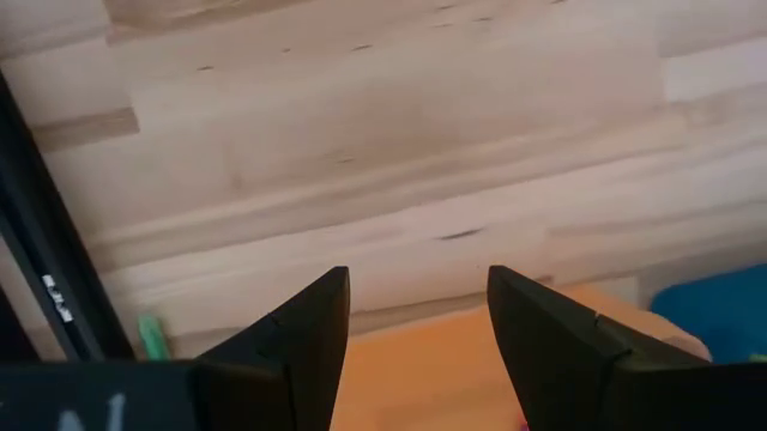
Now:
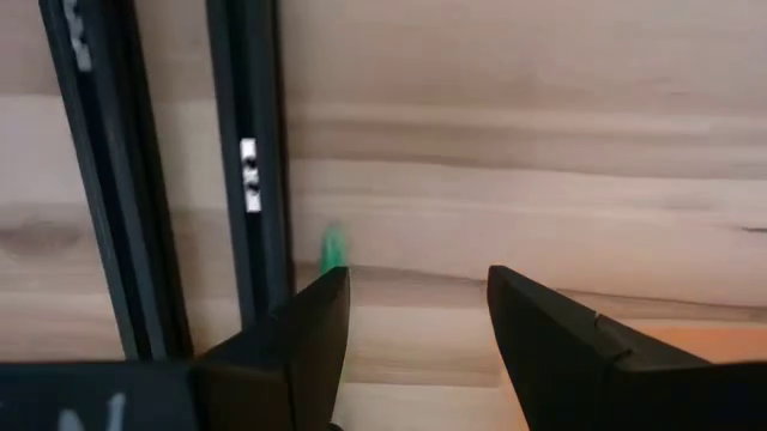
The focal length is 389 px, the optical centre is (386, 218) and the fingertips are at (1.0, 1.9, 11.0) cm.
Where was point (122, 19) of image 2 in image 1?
out of view
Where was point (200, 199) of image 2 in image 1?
[27, 322]
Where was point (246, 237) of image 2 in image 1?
[70, 340]
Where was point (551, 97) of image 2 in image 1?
[260, 185]
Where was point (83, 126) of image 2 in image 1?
out of view
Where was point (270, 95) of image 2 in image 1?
[54, 240]
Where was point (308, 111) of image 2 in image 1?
[103, 238]
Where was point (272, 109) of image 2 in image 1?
[58, 248]
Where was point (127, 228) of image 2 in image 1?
out of view
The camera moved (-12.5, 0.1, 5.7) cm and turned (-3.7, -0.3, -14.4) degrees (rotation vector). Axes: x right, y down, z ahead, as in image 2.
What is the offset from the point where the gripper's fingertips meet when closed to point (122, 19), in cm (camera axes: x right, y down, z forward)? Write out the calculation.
Match in image 1: out of view, so can't triangulate
Depth ≈ 13.6 cm
Right of the camera ≈ -9.4 cm
Down from the camera ≈ -7.1 cm
Offset = (right, down, depth) − fingertips = (-9.4, -7.1, 13.6) − (1.0, 1.9, 11.0) = (-10.4, -9.0, 2.6) cm
Between the fingers? no
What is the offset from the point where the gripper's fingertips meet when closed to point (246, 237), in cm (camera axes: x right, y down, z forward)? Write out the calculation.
Match in image 1: (70, 340)
Lens distortion: small
With the camera's turn undone = (70, 340) rotated by (3.7, 0.3, 14.4) degrees = (60, 233)
Disparity in x = 60 − 246 = -186 px
Pixels from centre = 60 − 386 = -326 px
Depth = (focal length × move right − pixels from centre × move ahead) / disparity = (389 × (-12.5) − (-326) × 5.7) / (-186) = (-4862.5 − (-1858.2)) / (-186) = -3004.3 / (-186) = 16.2 cm
Right of the camera = (x − centre x) × depth / focal length = (246 − 386) × 16.2 / 389 = -5.8 cm
Down from the camera = (y − centre y) × depth / focal length = (237 − 218) × 16.2 / 389 = 0.8 cm
Offset = (right, down, depth) − fingertips = (-5.8, 0.8, 16.2) − (1.0, 1.9, 11.0) = (-6.8, -1.1, 5.2) cm
Between the fingers? no
